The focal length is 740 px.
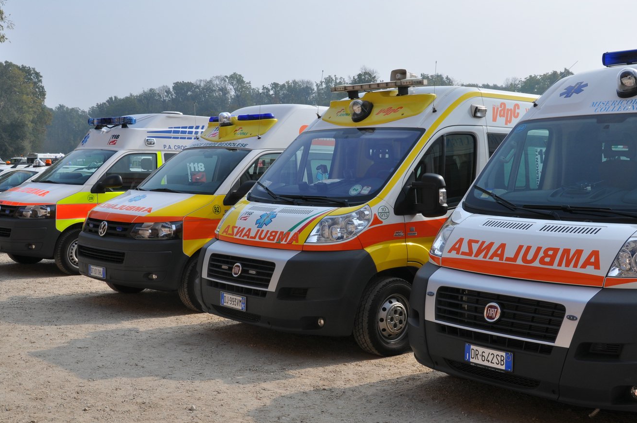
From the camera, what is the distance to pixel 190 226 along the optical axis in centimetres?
864

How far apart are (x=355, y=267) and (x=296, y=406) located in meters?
1.49

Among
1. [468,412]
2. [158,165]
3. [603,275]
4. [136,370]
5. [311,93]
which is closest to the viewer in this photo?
[603,275]

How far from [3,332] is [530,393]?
5443 millimetres

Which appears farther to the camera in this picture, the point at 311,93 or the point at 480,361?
the point at 311,93

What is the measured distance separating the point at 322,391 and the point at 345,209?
168 centimetres

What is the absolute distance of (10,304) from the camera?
913 centimetres

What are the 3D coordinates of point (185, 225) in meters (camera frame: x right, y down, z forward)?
(-1.53, 0.16, 8.62)

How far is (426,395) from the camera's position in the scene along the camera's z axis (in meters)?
5.58

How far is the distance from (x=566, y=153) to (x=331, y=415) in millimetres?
2525

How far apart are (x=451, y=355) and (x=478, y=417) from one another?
20.4 inches

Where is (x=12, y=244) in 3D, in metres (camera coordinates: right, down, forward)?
(-4.54, 0.48, 11.19)

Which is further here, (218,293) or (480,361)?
(218,293)

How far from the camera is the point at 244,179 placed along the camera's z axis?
9.17 m

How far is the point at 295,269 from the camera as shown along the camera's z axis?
20.9 ft

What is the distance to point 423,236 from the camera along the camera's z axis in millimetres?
7022

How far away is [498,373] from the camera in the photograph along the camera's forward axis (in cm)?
471

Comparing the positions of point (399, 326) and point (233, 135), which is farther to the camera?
point (233, 135)

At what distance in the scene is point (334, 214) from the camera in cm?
657

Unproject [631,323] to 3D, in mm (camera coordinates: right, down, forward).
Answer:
(1789, 642, 4211)

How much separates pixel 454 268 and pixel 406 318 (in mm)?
1895

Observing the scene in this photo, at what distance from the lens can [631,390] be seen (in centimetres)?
427

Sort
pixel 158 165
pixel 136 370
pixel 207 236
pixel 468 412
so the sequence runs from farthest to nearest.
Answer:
pixel 158 165
pixel 207 236
pixel 136 370
pixel 468 412
